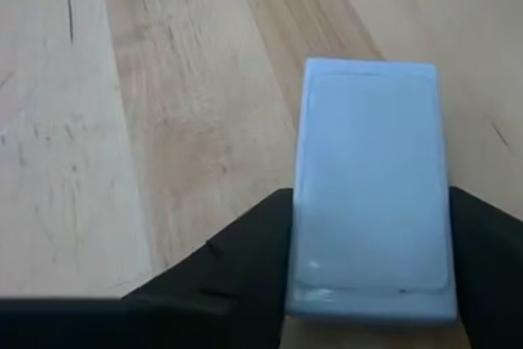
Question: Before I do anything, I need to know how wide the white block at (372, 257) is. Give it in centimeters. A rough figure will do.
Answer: Approx. 3 centimeters.

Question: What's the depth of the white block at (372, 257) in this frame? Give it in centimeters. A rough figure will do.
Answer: Approx. 9 centimeters.

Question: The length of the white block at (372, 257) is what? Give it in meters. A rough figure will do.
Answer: Approx. 0.06 meters.

